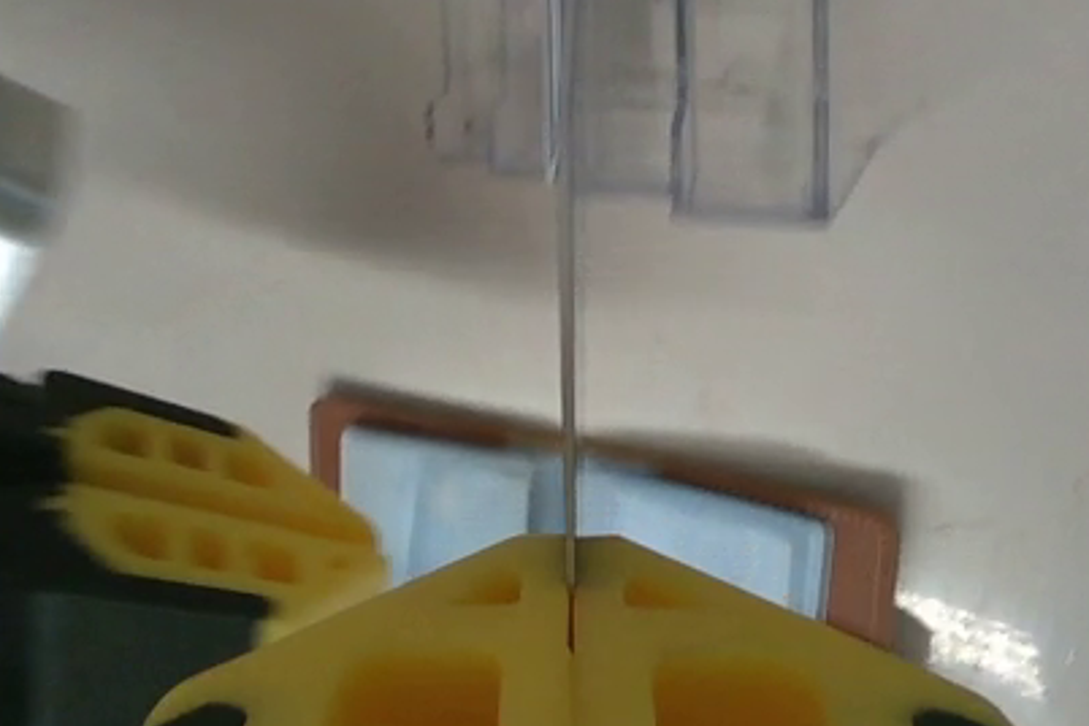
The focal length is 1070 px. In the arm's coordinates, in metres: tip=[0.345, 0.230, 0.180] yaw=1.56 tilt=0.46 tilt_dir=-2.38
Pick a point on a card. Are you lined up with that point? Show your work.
Card: pixel (567, 345)
Where the gripper would land: (803, 257)
Gap right in the picture ≈ -0.059 m
Gap up in the picture ≈ -0.028 m
Picture right, in the arm's axes = (cos(yaw), sin(yaw)) = (cos(1.56), sin(1.56)) = (0.011, 1.000)
Picture up, in the arm's axes = (-sin(yaw), cos(yaw)) = (-1.000, 0.011)
Move = gap right * picture right + gap up * picture up = -0.059 * (0.011, 1.000) + (-0.028) * (-1.000, 0.011) = (0.027, -0.059) m
Target = tip + move = (0.345, 0.230) + (0.027, -0.059) = (0.372, 0.171) m
Length of the move = sqrt(0.027^2 + (-0.059)^2) = 0.065 m
Lined up (within 0.02 m)? 0.065 >= 0.02, so no
